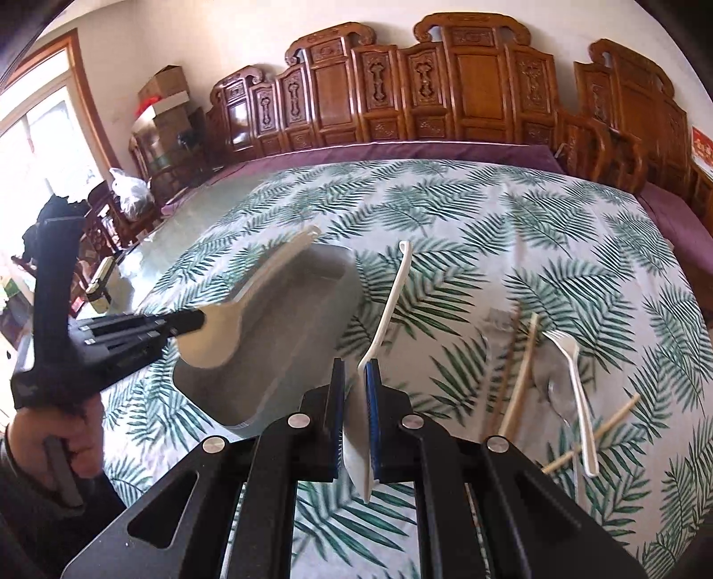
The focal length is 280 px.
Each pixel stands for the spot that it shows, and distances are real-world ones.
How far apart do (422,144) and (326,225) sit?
2.720 ft

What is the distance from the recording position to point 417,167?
0.532 meters

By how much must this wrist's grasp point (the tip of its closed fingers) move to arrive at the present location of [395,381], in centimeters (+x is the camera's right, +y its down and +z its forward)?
(3.4, 3.3, 9.9)

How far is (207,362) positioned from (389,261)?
0.773 ft

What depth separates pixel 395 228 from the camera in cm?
38.5

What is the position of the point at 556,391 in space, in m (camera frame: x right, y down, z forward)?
(0.172, 0.077, 0.178)

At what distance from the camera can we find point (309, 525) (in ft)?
0.504

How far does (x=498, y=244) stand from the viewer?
1.042 feet

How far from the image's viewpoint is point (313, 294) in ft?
1.052

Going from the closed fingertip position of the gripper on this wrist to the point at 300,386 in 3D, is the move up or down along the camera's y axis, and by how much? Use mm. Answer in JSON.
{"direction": "down", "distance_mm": 34}

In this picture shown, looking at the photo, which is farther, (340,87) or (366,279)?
(340,87)

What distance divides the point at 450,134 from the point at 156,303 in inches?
47.83

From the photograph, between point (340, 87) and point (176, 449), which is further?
point (340, 87)

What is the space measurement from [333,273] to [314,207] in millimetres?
229

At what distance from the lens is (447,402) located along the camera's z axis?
0.670ft

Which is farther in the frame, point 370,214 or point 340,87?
point 340,87

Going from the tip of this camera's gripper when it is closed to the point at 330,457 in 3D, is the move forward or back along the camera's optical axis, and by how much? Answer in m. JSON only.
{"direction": "back", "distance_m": 0.059}

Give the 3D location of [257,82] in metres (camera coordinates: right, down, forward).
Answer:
(-0.580, -1.300, 1.168)

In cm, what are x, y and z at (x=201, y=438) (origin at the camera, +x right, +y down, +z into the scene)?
(-15.4, 13.8, 21.9)

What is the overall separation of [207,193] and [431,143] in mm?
891

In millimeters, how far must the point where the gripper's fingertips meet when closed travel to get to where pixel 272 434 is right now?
62

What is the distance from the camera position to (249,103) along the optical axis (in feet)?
4.200

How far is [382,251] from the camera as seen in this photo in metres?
0.355

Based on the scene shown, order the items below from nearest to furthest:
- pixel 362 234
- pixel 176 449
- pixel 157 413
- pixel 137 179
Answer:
pixel 176 449, pixel 157 413, pixel 362 234, pixel 137 179

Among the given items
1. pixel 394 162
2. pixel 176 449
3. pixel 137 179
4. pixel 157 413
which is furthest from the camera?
pixel 137 179

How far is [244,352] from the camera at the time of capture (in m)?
0.286

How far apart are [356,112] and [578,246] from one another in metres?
1.208
